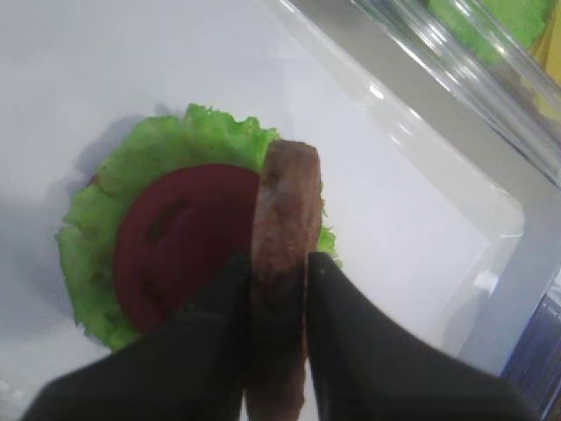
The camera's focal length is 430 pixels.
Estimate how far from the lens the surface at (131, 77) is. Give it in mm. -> 193 mm
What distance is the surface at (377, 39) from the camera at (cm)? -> 21.0 cm
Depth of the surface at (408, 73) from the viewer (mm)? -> 218 mm
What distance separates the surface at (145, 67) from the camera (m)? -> 0.195 m
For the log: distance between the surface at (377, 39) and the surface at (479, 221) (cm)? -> 12.6 cm
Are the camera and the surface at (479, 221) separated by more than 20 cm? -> yes
